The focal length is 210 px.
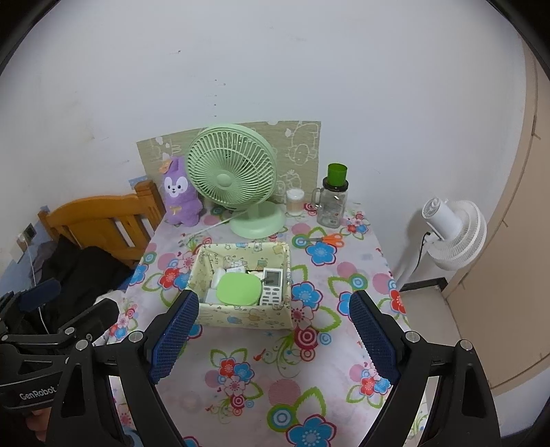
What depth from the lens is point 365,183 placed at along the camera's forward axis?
2.212 ft

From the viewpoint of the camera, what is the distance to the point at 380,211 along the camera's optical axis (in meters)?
0.753

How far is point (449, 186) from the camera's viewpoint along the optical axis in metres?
0.655

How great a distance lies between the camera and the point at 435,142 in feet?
1.773

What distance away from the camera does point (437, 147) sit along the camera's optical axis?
0.553m

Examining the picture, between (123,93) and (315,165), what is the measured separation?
0.677 meters

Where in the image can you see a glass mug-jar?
(332, 203)

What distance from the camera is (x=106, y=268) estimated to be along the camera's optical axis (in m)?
0.776

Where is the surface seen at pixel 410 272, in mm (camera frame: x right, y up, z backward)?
(596, -160, -773)

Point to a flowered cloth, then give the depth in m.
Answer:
(309, 361), 0.345 m

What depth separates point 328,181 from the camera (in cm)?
54.2

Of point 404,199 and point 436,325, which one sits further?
point 436,325

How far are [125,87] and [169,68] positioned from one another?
0.546ft

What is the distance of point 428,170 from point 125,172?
44.56 inches

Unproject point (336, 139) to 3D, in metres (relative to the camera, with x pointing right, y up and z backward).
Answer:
(0.189, 0.290, -0.576)

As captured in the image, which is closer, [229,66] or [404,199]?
[229,66]

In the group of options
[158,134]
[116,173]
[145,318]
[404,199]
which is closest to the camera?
[145,318]

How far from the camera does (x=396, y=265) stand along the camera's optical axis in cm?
98.2

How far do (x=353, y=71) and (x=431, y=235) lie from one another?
0.615 metres
